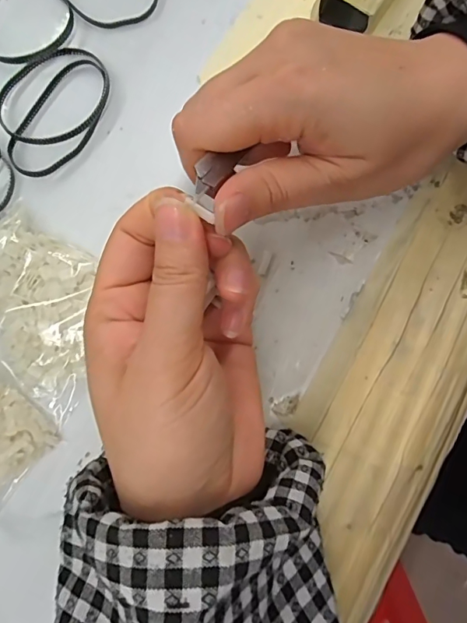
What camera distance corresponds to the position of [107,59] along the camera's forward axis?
237 millimetres

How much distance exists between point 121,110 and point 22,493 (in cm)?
20.2

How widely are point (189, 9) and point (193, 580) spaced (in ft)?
0.893

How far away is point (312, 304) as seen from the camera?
233 millimetres

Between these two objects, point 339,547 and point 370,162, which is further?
point 339,547

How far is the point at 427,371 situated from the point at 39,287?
19.5 centimetres

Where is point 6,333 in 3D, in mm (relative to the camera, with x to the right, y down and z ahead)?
(-113, 9, 228)

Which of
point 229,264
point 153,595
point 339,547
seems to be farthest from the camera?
point 339,547

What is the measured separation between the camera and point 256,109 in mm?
147

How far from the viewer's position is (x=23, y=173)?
0.762 ft

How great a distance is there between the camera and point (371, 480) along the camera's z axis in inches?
8.69

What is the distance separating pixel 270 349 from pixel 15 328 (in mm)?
128

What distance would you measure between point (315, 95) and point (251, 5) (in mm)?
144

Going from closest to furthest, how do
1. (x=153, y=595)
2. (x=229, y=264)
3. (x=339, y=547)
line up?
(x=153, y=595)
(x=229, y=264)
(x=339, y=547)

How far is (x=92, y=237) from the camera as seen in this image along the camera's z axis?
0.235 meters

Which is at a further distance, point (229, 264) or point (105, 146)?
point (105, 146)

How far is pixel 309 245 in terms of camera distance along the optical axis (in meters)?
0.233

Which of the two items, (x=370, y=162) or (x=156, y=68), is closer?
(x=370, y=162)

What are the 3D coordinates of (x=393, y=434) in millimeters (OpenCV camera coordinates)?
(75, 56, 222)

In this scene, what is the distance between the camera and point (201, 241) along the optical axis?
15.6cm

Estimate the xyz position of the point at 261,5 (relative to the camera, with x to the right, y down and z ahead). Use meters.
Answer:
(0.017, -0.181, 0.240)

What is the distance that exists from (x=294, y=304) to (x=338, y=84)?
4.49 inches

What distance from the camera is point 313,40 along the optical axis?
15.0cm
